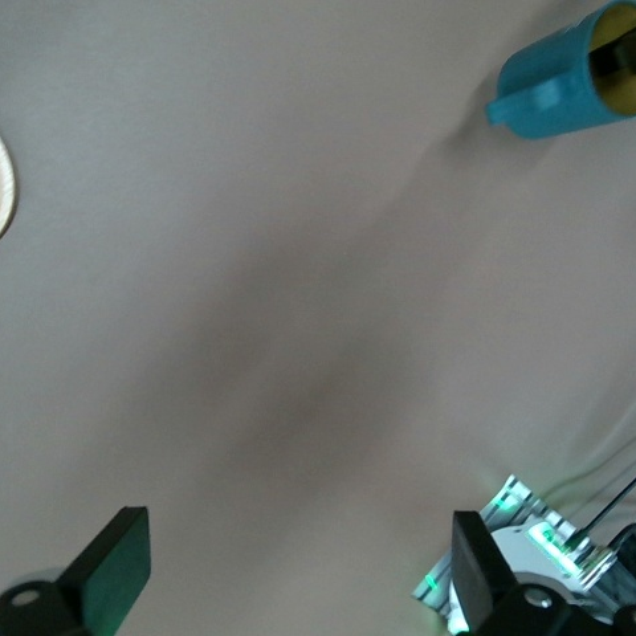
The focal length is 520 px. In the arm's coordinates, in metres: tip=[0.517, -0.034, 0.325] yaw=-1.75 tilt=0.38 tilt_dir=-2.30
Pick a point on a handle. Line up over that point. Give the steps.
Handle: at (545, 96)
Spot straight below the gripper: (206, 299)
Gap right in the image ≈ 0.297 m
Gap up in the image ≈ 0.171 m
Image right, in the arm's axes = (cos(yaw), sin(yaw)) = (cos(-1.75), sin(-1.75)) = (-0.178, -0.984)
Image up, in the arm's axes = (-sin(yaw), cos(yaw)) = (0.984, -0.178)
Move = gap right × image right + gap up × image up = 0.297 × (-0.178, -0.984) + 0.171 × (0.984, -0.178) = (0.115, -0.323) m
Target = tip + move = (0.517, -0.034) + (0.115, -0.323) = (0.632, -0.357) m
Distance to move = √(0.115² + (-0.323)²) = 0.343 m
Already lined up (within 0.02 m)? 0.343 ≥ 0.02, so no
